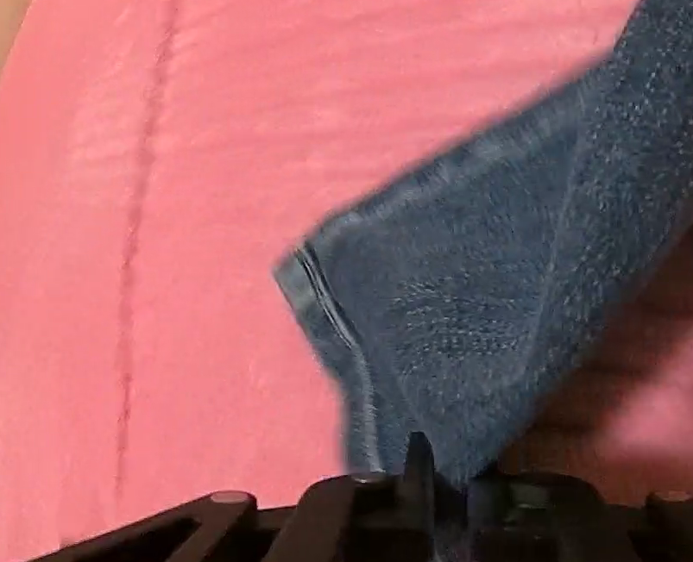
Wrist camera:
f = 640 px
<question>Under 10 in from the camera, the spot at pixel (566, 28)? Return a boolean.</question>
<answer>True</answer>
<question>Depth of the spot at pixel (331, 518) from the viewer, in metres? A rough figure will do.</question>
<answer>0.09</answer>
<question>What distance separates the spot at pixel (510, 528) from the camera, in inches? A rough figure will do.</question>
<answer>4</answer>
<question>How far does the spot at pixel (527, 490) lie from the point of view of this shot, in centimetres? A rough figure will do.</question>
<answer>10</answer>
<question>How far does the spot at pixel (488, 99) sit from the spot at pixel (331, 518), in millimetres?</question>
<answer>120</answer>
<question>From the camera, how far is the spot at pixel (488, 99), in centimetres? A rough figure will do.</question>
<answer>17</answer>
